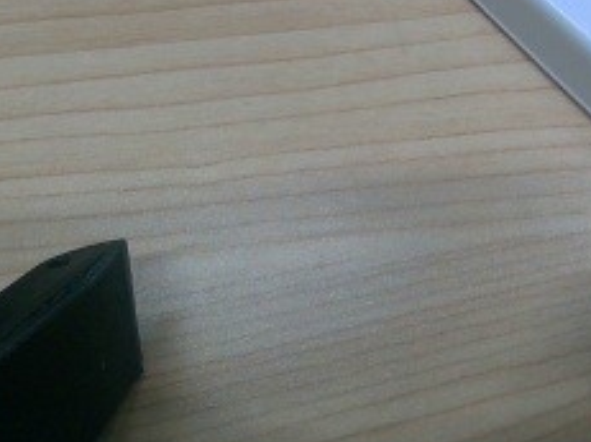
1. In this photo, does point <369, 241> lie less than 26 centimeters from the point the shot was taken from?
Yes
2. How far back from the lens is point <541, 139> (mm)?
116 millimeters or so.
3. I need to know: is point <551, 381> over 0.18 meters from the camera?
No
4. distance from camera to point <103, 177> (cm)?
12.0 centimeters or so.
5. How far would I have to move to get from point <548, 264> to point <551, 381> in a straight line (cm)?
About 2.3 centimeters apart.
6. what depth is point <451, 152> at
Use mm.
About 116 millimeters from the camera.
